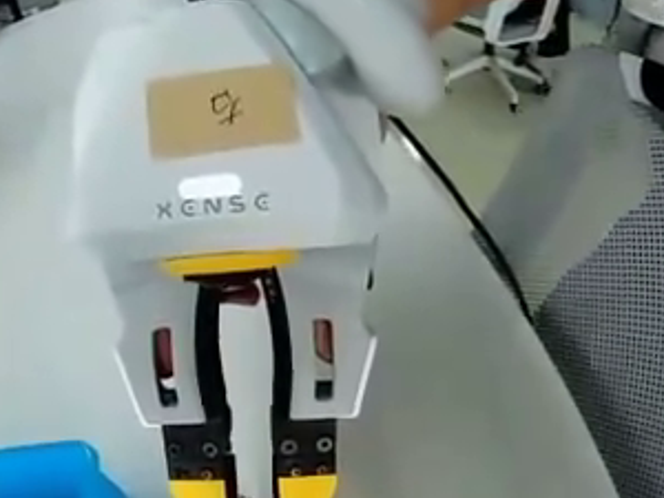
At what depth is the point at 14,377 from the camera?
0.823 ft

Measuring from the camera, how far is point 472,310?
0.286 m

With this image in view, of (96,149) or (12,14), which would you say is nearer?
(96,149)

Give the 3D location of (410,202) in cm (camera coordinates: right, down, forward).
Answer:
(6.2, -3.7, 36.0)

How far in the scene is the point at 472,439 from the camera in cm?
22.6

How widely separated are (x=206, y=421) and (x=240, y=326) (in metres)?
0.136

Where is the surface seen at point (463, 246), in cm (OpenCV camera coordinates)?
(9.4, -0.3, 32.5)

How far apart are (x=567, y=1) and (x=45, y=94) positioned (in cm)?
213.2

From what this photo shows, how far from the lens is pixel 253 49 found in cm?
7.9

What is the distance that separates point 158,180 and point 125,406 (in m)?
0.215

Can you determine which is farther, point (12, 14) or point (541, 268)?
point (12, 14)

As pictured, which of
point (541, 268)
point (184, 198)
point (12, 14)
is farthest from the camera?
point (12, 14)

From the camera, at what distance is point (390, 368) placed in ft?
0.847

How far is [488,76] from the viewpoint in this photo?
2239mm

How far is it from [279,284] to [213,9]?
0.280ft

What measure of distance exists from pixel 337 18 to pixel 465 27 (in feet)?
6.718

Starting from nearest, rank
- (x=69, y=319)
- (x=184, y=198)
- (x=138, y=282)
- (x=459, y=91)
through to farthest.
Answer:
(x=184, y=198) < (x=138, y=282) < (x=69, y=319) < (x=459, y=91)

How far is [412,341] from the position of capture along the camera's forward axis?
0.889ft

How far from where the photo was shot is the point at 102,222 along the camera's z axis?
0.242 ft

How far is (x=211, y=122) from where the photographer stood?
0.075 m

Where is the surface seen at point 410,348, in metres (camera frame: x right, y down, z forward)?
(0.047, 0.057, 0.267)

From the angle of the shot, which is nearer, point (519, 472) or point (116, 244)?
point (116, 244)

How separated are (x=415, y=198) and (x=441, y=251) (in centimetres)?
5.9
